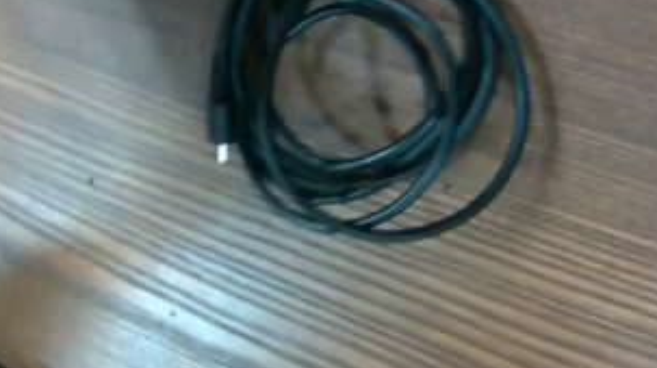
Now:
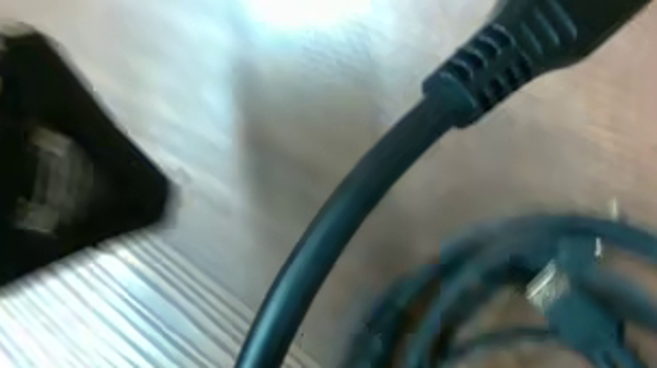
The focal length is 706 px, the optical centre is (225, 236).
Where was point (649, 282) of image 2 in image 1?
out of view
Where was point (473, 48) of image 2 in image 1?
out of view
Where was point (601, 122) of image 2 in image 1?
out of view
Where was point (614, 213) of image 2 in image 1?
out of view
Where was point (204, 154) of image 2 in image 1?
out of view
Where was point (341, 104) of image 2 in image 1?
out of view
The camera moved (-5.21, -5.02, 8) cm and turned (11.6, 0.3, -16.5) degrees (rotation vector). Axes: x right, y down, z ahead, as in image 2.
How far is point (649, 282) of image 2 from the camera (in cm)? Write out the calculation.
Match in image 1: out of view, so can't triangulate
Depth by eye: about 23.8 cm
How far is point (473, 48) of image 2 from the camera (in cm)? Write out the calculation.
Match in image 1: out of view, so can't triangulate
Depth by eye: about 10.3 cm
